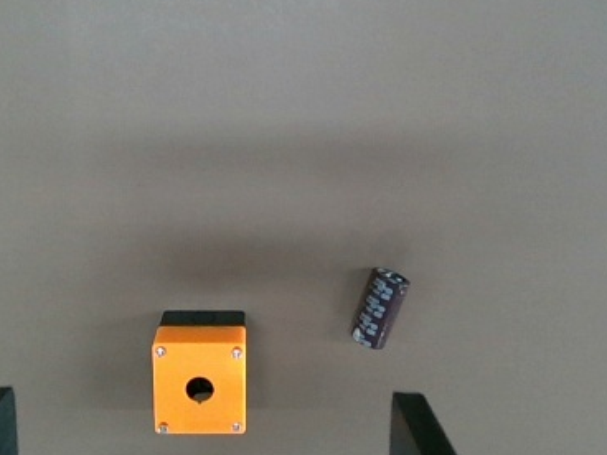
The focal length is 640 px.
How far should the end effector advance along its axis to be level with the small black component seen at [381, 309]? Reply in plain English.
=> Ignoring sideways offset, the small black component seen at [381, 309] is ahead of the fingertips along the gripper's pointing direction by 13.7 inches.
How far across, left or right, is the small black component seen at [381, 309] from the jaws? Reply in plain English.
=> The off-center distance of the small black component seen at [381, 309] from the gripper centerline is 4.7 inches to the right.
